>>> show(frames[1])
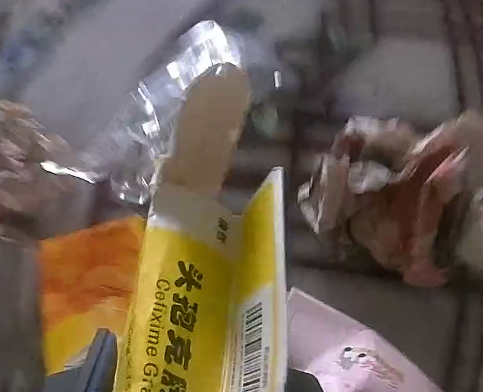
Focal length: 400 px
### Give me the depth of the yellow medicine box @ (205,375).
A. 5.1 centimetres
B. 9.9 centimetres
B

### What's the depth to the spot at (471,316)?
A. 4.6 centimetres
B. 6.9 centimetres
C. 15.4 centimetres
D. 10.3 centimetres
C

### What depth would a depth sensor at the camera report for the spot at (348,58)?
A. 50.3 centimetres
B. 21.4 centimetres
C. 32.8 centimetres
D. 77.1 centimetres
B

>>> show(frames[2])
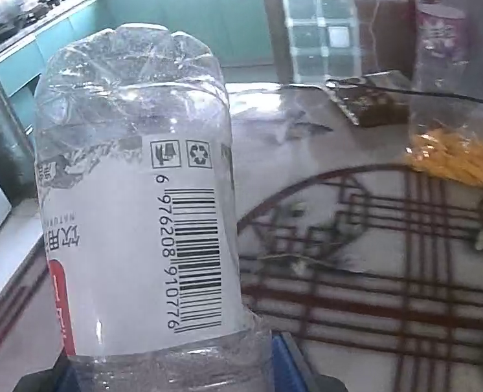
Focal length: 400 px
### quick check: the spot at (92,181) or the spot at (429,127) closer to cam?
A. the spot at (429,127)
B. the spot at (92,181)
B

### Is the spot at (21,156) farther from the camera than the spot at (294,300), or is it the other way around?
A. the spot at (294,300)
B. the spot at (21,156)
B

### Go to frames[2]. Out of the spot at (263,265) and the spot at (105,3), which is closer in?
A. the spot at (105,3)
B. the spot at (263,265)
B

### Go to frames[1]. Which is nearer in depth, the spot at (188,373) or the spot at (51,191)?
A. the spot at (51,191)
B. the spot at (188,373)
B

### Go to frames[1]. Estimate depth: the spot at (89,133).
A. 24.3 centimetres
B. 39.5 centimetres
A

